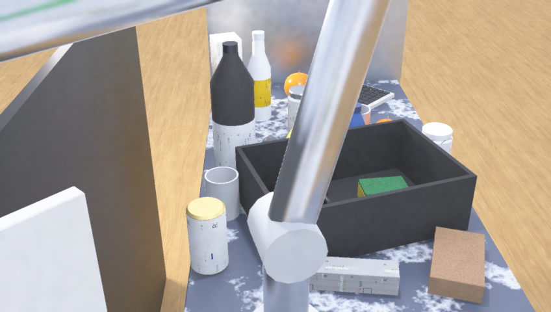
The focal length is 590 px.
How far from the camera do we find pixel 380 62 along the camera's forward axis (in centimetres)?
177.9

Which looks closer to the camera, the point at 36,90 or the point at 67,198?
the point at 67,198

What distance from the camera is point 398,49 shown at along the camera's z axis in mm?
1762

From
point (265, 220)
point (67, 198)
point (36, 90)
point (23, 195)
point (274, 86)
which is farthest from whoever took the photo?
point (274, 86)

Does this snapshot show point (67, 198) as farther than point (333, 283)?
No

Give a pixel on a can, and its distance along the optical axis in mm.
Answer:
(207, 235), 974 mm

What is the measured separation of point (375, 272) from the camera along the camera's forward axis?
37.94 inches

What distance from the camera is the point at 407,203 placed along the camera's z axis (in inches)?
41.06

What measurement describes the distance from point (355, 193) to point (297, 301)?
1.524 feet

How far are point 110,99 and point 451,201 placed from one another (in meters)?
0.80

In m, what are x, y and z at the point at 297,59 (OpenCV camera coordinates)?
(0.067, -0.287, 1.764)

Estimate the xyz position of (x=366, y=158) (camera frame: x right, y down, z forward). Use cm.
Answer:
(19.7, 0.6, 129.0)

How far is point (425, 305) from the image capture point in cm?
95.0

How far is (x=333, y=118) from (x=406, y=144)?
0.62m

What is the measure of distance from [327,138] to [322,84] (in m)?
0.07

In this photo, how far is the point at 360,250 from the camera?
1.06 meters

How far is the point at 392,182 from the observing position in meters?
1.20

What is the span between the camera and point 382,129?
49.89 inches

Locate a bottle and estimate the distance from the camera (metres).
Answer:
(231,106), 1.157 metres

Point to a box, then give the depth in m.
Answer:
(457, 265), 0.981 m
